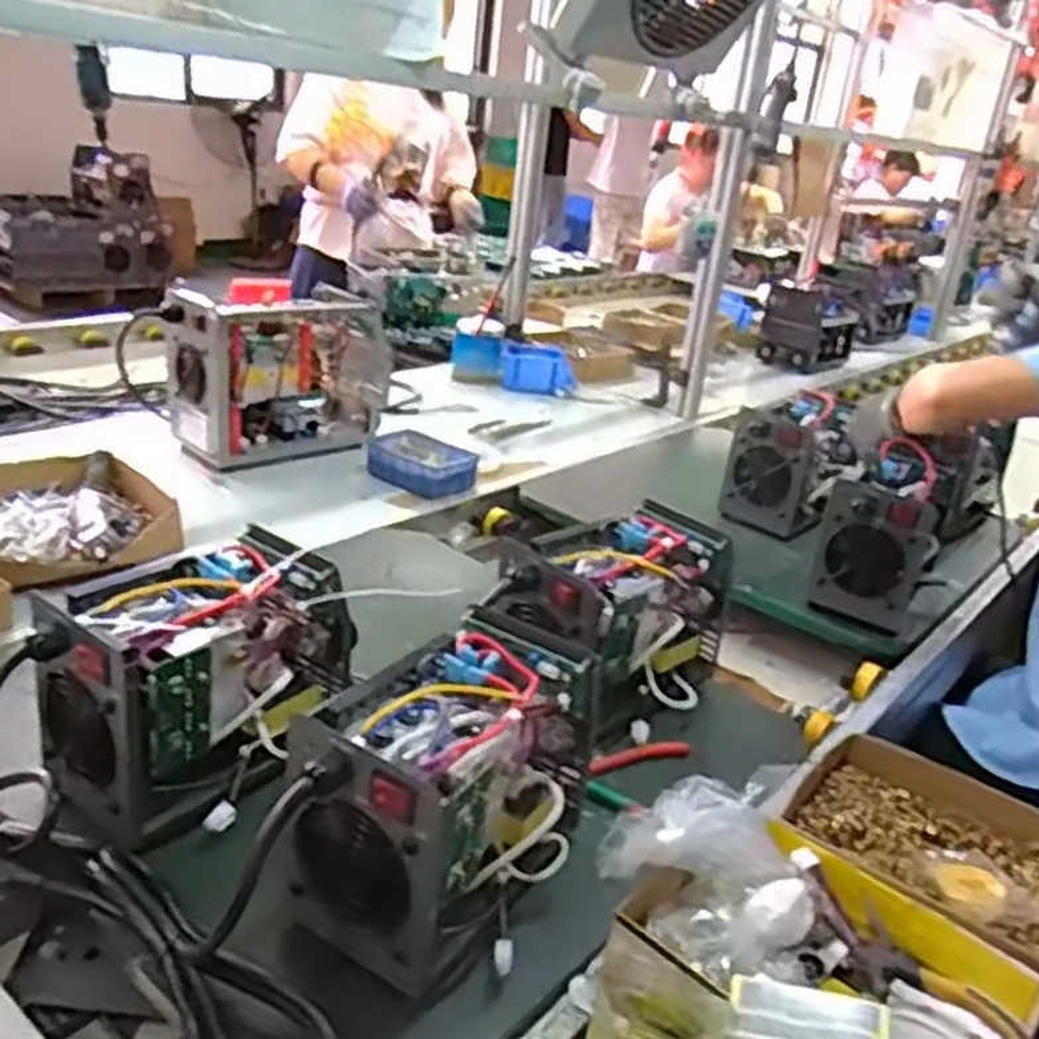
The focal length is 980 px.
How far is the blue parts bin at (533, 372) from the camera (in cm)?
192.1
